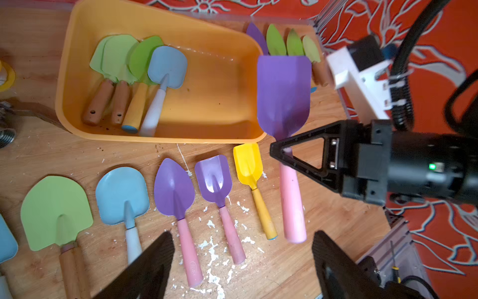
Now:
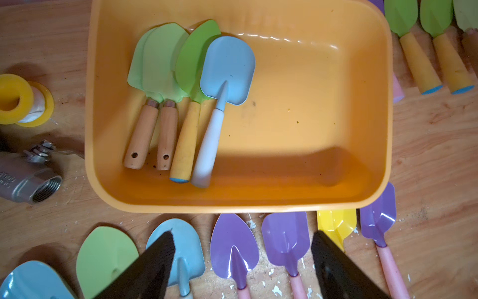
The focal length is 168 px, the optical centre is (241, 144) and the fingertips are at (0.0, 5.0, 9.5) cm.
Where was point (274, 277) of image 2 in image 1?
[208, 213]
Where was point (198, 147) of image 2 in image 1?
[145, 110]
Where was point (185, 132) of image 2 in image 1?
[136, 98]
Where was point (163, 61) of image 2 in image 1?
[119, 57]
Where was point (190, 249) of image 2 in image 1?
[137, 192]
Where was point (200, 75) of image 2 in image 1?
[147, 68]
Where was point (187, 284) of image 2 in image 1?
[133, 221]
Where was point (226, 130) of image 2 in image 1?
[167, 105]
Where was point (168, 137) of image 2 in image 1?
[122, 102]
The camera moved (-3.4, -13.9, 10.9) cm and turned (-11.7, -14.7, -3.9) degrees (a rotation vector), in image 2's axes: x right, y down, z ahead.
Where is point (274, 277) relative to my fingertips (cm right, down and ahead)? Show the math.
Match in image 1: (208, 213)
Lens distortion: small
With the camera's turn undone = (208, 213) rotated by (11.7, 14.7, 3.9) degrees = (249, 174)
Disparity in y = 174 - 277 = -103 px
Pixels from centre = 174 - 144 = 30 px
Depth = (focal length × move down - pixels from centre × move ahead) / disparity = (168 × (-13.9) - 30 × 10.9) / (-103) = (-2335.2 - 327) / (-103) = -2662.2 / (-103) = 25.8 cm
Right of the camera ≈ 5.1 cm
Down from the camera ≈ 19.2 cm
From the fingertips = (right, down, depth) - fingertips = (5.1, 19.2, 25.8) - (0.0, 5.0, 9.5) = (5.1, 14.2, 16.3) cm
If I closed now, would that point be between the fingertips? no
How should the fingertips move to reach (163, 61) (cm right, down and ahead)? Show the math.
Match in image 1: (119, 57)
Lens distortion: small, but non-square pixels can throw off triangulation
Depth ≈ 22.8 cm
Right of the camera ≈ -10.7 cm
Down from the camera ≈ -10.5 cm
From the fingertips = (right, down, depth) - fingertips = (-10.7, -10.5, 22.8) - (0.0, 5.0, 9.5) = (-10.7, -15.5, 13.3) cm
If I closed now, would that point be between the fingertips? no
